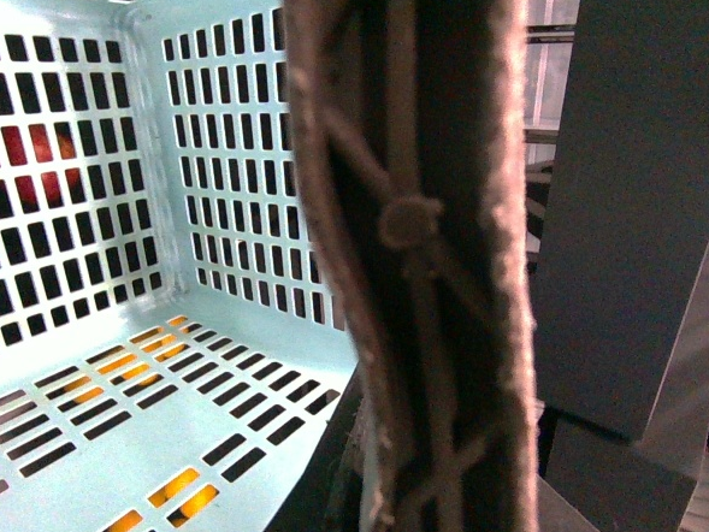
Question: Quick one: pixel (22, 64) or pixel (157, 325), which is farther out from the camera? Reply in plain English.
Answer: Pixel (157, 325), I'd say.

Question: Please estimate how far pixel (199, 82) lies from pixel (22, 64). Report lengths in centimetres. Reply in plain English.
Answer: I get 9.2 centimeters.

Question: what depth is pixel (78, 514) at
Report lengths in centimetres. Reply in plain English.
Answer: Looks like 20.9 centimeters.

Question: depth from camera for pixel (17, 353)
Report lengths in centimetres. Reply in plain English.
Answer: Somewhere near 28.2 centimeters.

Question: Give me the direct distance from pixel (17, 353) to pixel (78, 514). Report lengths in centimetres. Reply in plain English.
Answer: Close to 12.2 centimeters.

